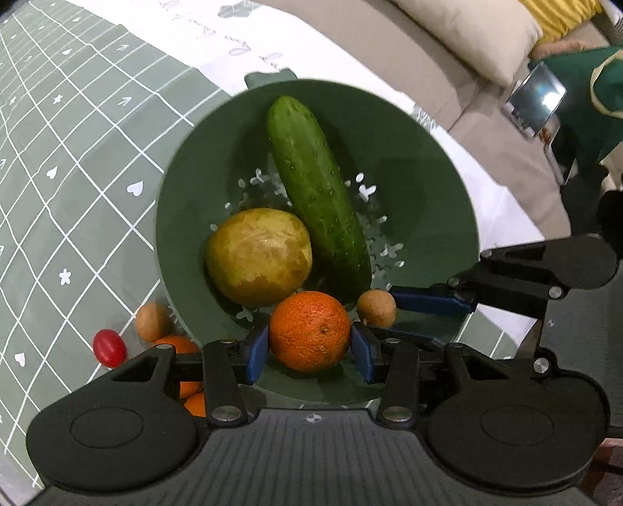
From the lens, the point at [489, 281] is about one hundred thirty-three millimetres away.
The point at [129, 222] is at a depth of one hundred ninety-five millimetres.
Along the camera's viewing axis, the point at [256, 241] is one hundred fifty-six millimetres out.
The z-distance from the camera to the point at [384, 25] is three hundred ten millimetres.
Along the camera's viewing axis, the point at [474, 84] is three hundred fifty-six millimetres out.
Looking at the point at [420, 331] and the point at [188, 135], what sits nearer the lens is the point at [188, 135].
